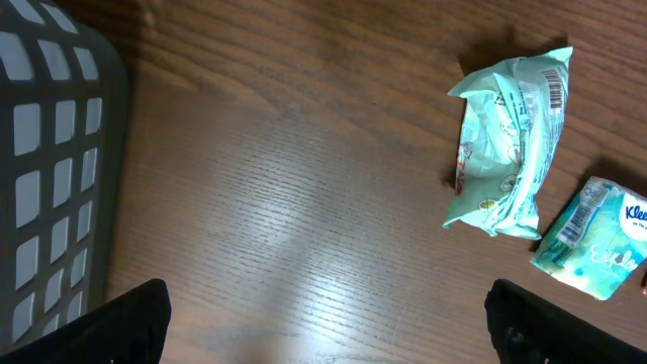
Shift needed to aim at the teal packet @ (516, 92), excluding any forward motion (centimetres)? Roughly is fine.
Needs 11 cm to the right and 4 cm up to point at the teal packet @ (516, 92).

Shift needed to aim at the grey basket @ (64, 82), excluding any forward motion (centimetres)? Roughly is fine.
Needs 13 cm to the left and 5 cm up to point at the grey basket.

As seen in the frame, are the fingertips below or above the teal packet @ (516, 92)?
The fingertips appear below the teal packet @ (516, 92) in the frame.

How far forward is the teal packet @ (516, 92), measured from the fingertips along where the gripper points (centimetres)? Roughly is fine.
12 cm ahead.

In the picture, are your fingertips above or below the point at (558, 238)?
The fingertips appear below the point at (558, 238) in the picture.

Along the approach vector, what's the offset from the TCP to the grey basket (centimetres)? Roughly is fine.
Approximately 9 cm.

